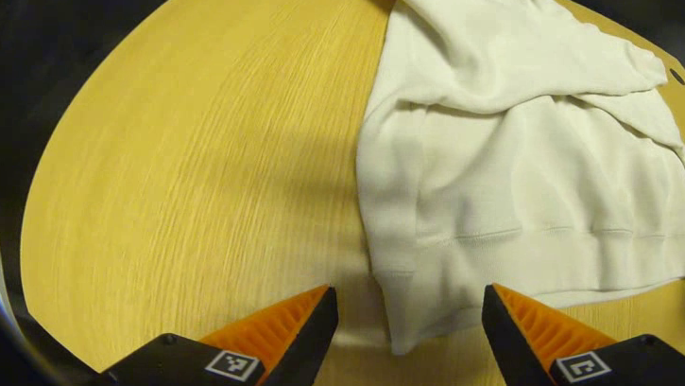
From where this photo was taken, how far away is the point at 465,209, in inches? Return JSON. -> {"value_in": 6.4}
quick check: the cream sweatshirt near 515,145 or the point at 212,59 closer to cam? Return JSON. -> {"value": "cream sweatshirt near 515,145"}
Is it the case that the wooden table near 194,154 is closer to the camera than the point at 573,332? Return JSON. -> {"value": false}
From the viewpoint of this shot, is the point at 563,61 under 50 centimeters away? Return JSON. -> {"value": true}
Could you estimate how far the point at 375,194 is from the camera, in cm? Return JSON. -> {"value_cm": 17.0}
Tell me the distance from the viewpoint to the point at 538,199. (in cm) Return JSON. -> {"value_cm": 16.4}
